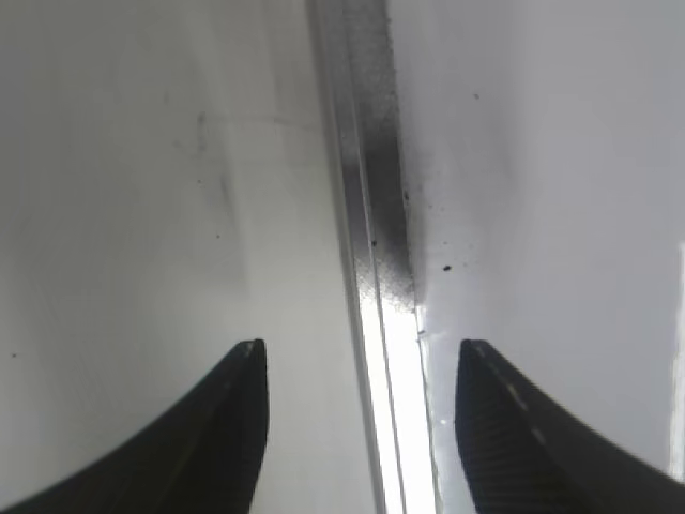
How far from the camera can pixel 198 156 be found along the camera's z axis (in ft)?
0.46

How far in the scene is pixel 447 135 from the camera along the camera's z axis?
14.3cm

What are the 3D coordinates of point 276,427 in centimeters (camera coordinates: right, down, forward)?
(-2.1, 5.9, 16.7)

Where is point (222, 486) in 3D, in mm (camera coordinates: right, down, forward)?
(-20, 40, 86)

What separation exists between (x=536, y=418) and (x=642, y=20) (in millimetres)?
110

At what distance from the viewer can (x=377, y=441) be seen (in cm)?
17.0

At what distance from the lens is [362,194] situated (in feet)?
0.48

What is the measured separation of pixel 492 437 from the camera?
0.09 metres

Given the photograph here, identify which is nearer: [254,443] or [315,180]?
[254,443]

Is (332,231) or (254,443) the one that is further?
(332,231)

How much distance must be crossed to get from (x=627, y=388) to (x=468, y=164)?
9.2 cm

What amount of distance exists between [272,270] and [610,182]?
9.9 cm

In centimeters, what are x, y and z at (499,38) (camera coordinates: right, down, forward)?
(4.1, -5.2, 13.7)

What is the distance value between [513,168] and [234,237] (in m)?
0.08

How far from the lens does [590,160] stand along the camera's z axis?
148 millimetres

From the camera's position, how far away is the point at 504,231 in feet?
0.50

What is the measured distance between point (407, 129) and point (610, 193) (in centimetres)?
6.2

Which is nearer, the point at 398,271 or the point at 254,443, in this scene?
the point at 254,443

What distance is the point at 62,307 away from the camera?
0.15 m

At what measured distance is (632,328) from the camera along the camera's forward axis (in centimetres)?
16.5

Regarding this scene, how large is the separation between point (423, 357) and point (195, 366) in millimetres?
69
